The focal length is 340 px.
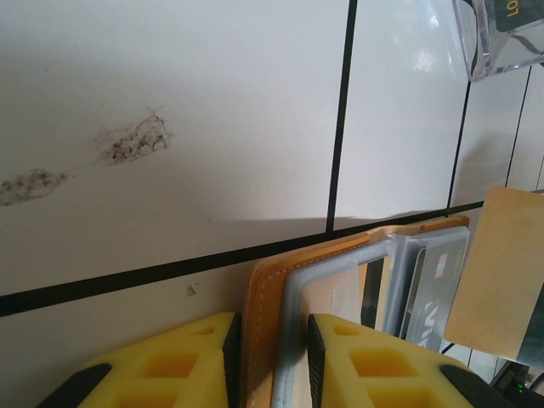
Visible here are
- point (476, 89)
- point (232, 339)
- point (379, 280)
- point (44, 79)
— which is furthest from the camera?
point (476, 89)

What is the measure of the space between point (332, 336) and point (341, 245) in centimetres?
3.7

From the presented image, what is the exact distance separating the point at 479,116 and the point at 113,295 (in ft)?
0.659

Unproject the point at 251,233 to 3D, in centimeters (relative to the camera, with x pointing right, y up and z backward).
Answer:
(-0.5, -0.8, -9.3)

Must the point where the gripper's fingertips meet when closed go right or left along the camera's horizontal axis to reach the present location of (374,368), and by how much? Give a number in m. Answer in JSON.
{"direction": "right", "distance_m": 0.020}

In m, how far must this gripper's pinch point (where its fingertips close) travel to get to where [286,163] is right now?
0.047

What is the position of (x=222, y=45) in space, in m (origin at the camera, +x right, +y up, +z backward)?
(-0.011, 0.037, -0.077)

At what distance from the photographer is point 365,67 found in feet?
0.368

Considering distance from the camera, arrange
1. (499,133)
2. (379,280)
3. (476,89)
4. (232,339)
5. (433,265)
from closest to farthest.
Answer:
(232,339) → (379,280) → (433,265) → (476,89) → (499,133)

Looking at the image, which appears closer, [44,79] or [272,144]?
[44,79]

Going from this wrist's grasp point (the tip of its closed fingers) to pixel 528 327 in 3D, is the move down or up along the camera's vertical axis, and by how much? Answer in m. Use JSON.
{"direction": "down", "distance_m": 0.026}

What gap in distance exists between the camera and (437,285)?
0.158m

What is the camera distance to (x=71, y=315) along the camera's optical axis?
67 mm

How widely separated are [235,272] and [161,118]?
4.5cm

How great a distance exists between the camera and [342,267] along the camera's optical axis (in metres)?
0.104

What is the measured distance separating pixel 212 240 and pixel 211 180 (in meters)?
0.015

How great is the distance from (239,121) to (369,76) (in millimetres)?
56

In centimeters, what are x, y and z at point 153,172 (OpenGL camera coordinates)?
(-2.5, 0.7, -7.2)

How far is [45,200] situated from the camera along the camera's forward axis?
2.37 inches

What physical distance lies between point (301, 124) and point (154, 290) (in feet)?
0.196

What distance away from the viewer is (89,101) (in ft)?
0.202

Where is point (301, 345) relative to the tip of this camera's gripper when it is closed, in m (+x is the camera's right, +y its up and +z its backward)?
(0.007, -0.005, -0.001)

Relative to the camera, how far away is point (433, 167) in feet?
0.525

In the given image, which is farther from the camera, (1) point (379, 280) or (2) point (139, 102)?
(1) point (379, 280)

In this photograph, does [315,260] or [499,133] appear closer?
[315,260]

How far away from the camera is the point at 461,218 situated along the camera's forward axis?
0.609 ft

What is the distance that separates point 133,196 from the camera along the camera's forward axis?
7.0cm
